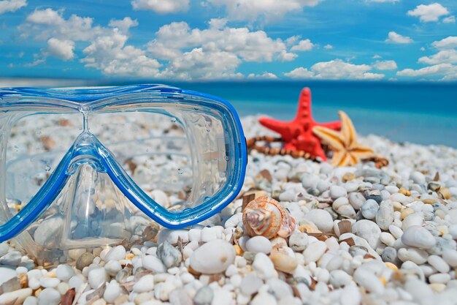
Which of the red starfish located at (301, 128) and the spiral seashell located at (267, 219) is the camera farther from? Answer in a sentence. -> Between the red starfish located at (301, 128) and the spiral seashell located at (267, 219), the more distant from the lens is the red starfish.
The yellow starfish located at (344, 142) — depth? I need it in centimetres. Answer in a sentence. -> Looking through the camera, the yellow starfish located at (344, 142) is about 61.9 cm away.
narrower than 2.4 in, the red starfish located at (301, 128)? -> No
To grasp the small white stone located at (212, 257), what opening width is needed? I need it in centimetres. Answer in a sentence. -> A grasp on the small white stone located at (212, 257) requires a jaw opening of about 1.8 cm.
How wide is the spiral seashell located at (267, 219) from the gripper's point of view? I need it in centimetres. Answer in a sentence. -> To fit around the spiral seashell located at (267, 219), the fingers should spread 2.2 cm.
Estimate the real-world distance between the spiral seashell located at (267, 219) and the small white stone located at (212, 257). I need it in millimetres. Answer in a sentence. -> Measured point to point, the spiral seashell located at (267, 219) and the small white stone located at (212, 257) are 40 mm apart.
